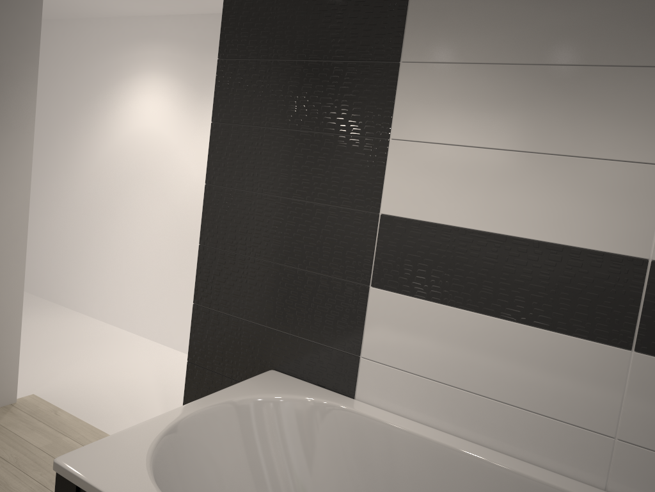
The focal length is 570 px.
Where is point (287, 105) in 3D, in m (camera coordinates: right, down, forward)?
(-0.16, -0.50, 2.34)

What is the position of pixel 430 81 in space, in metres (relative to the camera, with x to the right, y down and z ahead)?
(0.37, -0.52, 2.01)

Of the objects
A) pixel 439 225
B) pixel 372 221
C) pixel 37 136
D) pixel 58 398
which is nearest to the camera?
pixel 439 225

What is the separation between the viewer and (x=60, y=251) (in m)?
5.12

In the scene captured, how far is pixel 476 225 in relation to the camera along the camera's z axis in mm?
1944

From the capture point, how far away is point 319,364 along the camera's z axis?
90.3 inches

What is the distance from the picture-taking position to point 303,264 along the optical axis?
2.32m

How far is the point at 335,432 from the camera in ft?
7.00

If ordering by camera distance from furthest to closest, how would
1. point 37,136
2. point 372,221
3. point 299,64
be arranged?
1. point 37,136
2. point 299,64
3. point 372,221

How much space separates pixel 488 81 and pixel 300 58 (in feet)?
2.56

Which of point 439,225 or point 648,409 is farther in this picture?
point 439,225

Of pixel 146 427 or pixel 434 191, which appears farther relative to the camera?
pixel 434 191

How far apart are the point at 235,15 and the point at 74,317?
3.43m

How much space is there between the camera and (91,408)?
3.30 metres

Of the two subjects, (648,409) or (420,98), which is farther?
(420,98)

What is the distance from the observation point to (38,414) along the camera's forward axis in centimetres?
314

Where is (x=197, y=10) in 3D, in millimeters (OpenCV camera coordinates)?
(-929, -1552, 4065)

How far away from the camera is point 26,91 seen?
9.84 feet

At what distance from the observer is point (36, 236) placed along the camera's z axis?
5300 millimetres

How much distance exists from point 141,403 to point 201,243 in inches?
55.0

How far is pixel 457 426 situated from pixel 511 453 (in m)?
0.20

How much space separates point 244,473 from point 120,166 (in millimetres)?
3296

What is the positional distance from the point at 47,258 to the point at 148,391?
228 cm
